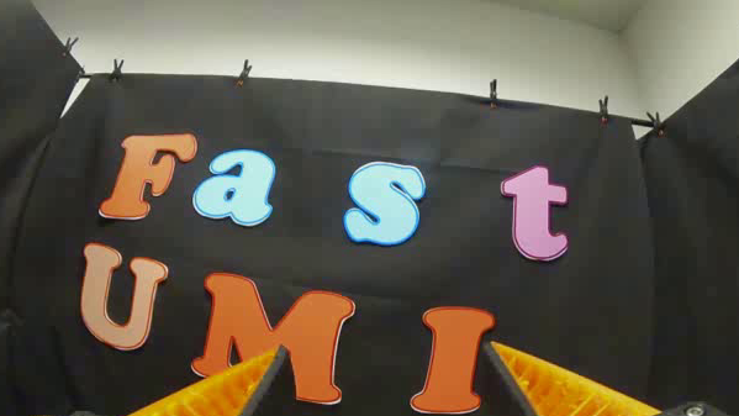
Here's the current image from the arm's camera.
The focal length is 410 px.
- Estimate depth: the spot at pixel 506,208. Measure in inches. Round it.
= 38
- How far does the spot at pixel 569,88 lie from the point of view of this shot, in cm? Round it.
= 213
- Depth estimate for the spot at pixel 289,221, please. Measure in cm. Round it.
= 95
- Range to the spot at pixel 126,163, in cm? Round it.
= 99
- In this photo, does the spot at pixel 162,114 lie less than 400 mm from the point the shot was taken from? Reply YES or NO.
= NO
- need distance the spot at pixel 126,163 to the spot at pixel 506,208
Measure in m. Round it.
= 1.07
